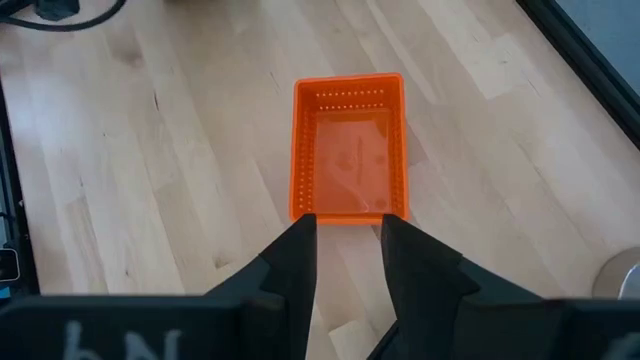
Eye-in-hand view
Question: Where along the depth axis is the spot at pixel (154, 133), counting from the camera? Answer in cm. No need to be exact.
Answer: About 45 centimeters.

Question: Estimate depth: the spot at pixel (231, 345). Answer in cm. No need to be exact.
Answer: Roughly 4 centimeters.

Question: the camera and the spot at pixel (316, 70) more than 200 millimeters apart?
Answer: yes

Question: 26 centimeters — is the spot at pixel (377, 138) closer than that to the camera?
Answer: no

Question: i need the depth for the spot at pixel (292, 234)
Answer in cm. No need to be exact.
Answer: 9 centimeters, roughly.

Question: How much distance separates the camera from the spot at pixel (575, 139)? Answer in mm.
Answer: About 351 millimeters.

